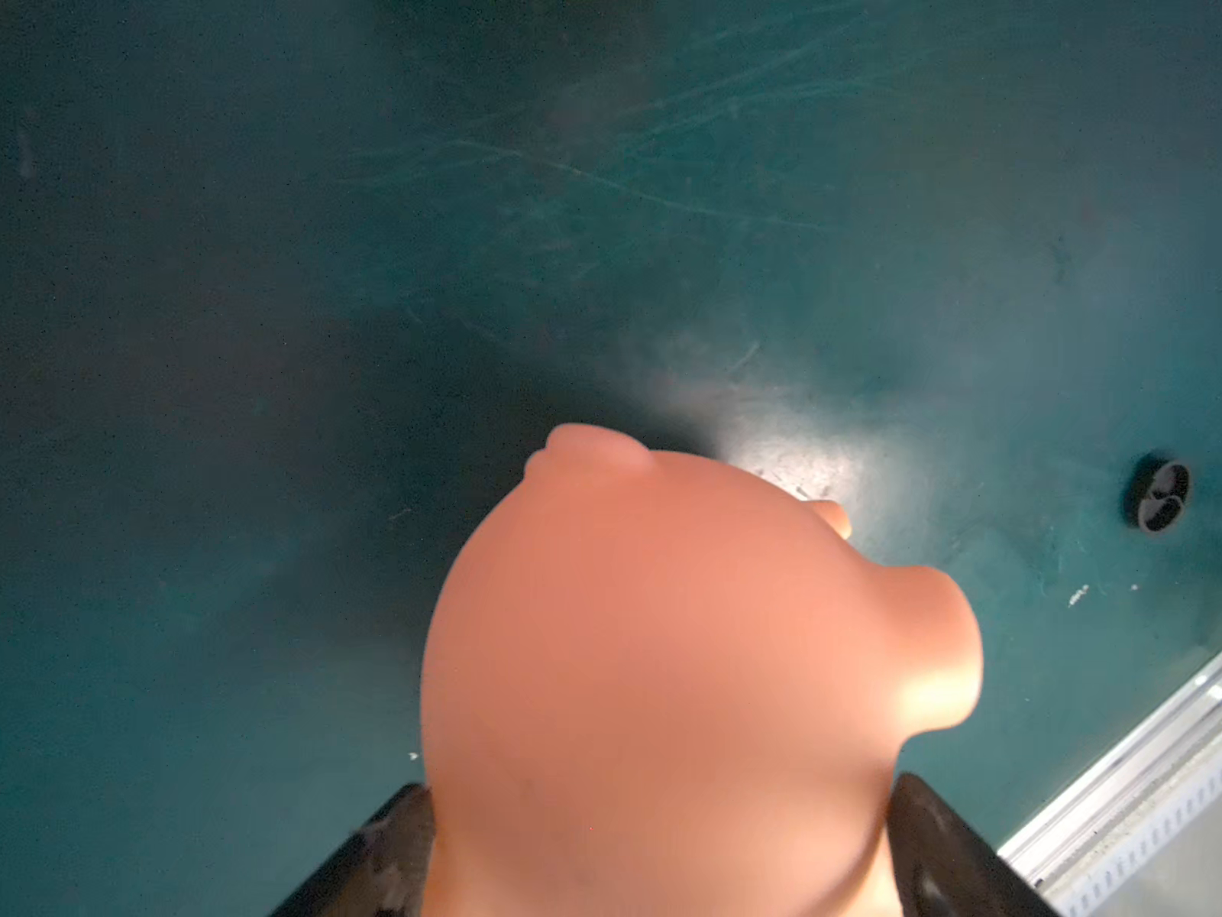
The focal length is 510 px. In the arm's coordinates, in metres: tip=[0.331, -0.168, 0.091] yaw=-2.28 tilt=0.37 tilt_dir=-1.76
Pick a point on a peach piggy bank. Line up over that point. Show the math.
Peach piggy bank: pixel (684, 676)
Spot straight below the gripper: (660, 772)
Offset right in the image: about 0.001 m
Offset up in the image: about 0.023 m
Image right, in the arm's axes = (cos(yaw), sin(yaw)) = (cos(-2.28), sin(-2.28)) = (-0.651, -0.759)
Image up, in the arm's axes = (-sin(yaw), cos(yaw)) = (0.759, -0.651)
Move = offset right * image right + offset up * image up = 0.001 * (-0.651, -0.759) + 0.023 * (0.759, -0.651) = (0.017, -0.016) m
Target = tip + move = (0.331, -0.168) + (0.017, -0.016) = (0.348, -0.184) m
Length of the move = sqrt(0.017^2 + (-0.016)^2) = 0.023 m
Lined up before the move (within 0.02 m)? 0.023 >= 0.02, so no
